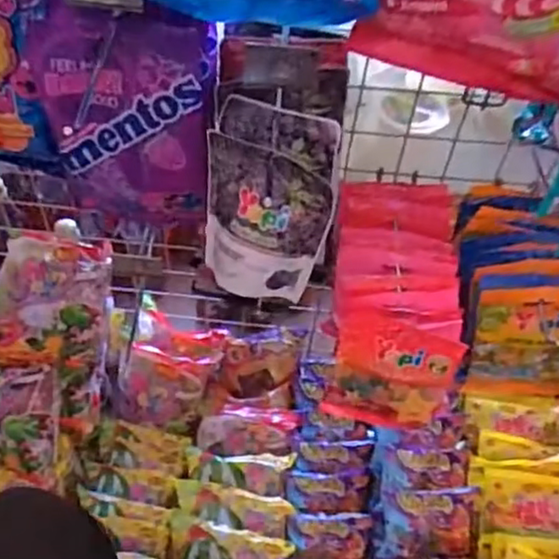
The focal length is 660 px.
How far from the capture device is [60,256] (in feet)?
2.60

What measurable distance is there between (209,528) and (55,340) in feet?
0.94

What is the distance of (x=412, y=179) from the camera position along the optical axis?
27.30 inches

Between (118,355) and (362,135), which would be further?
(118,355)

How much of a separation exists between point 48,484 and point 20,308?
206mm

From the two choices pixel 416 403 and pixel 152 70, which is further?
pixel 416 403

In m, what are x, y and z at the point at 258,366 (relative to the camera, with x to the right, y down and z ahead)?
(-0.030, 0.124, 0.928)

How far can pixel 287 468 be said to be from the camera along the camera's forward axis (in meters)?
0.83

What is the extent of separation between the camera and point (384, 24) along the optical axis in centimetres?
43.0

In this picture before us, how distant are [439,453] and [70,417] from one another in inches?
17.68

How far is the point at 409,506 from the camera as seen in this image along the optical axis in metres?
0.76

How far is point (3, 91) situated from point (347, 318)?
36.0 centimetres

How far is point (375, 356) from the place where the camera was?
601mm

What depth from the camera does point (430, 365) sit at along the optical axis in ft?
1.98

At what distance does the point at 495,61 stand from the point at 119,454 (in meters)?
0.66

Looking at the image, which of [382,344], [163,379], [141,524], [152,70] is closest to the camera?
[152,70]

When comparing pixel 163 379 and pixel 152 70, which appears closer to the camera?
pixel 152 70

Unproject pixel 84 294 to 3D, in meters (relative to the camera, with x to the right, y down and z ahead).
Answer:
(-0.231, 0.017, 0.761)

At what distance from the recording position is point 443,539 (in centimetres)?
77.0

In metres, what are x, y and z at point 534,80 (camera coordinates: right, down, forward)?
(0.151, -0.117, 0.413)

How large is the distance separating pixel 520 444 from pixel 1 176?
2.554 ft

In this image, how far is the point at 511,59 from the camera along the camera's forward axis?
0.41 meters

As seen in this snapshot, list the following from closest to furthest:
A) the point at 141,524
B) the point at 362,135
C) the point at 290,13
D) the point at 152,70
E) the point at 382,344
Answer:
the point at 290,13 → the point at 152,70 → the point at 382,344 → the point at 362,135 → the point at 141,524
